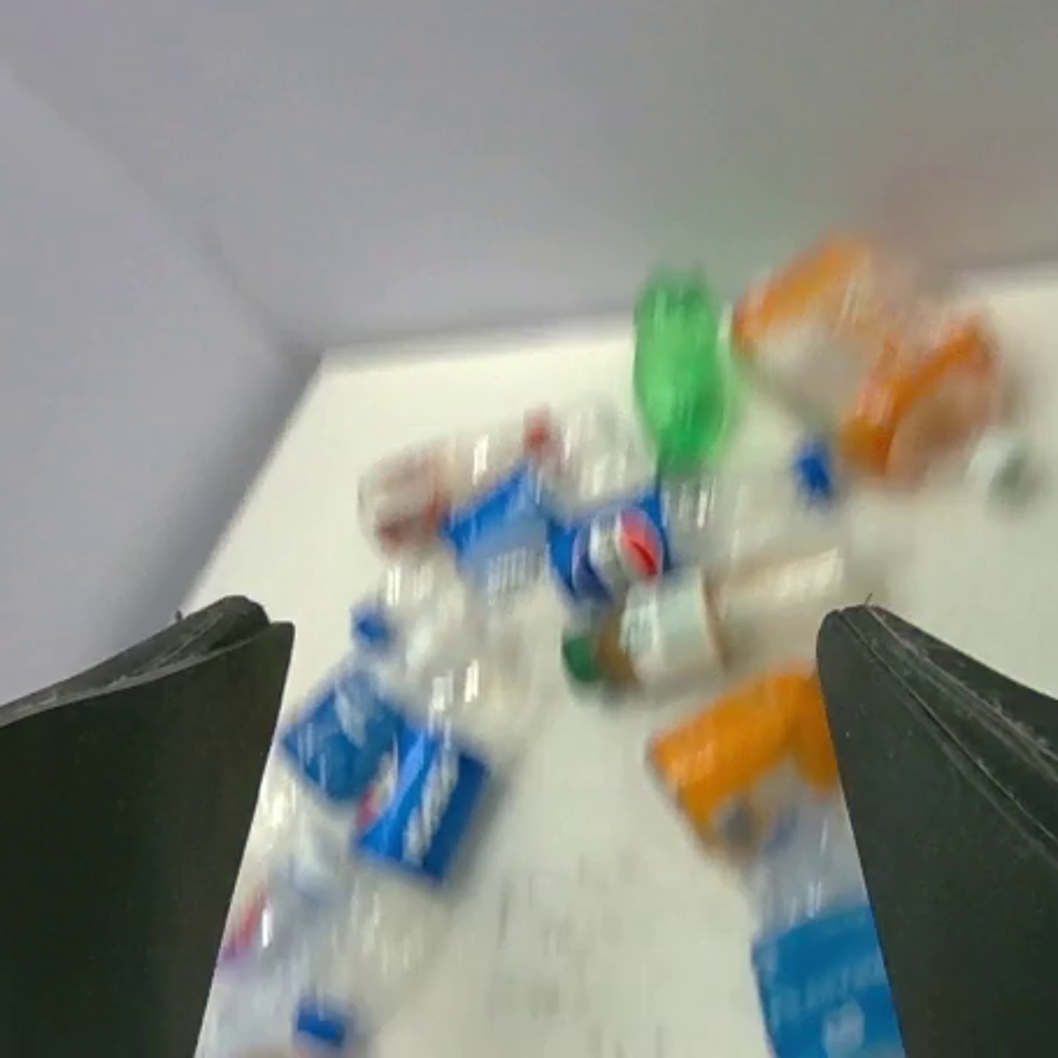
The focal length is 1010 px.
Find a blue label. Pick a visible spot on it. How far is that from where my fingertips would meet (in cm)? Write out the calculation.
Where the fingertips would meet: pixel (548, 622), depth ≈ 14.9 cm
Blue label: pixel (415, 819), depth ≈ 54.2 cm
Forward = object depth - fingertip depth = 54.2 - 14.9 = 39.3 cm
Right of the fingertips ≈ -8.0 cm
Down from the fingertips ≈ 15.4 cm
Distance = sqrt(forward^2 + right^2 + down^2) = sqrt(39.3^2 + (-8.0)^2 + 15.4^2) = 43.0 cm
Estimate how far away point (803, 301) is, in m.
0.608
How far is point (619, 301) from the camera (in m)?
0.780
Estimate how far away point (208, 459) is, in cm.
92.8
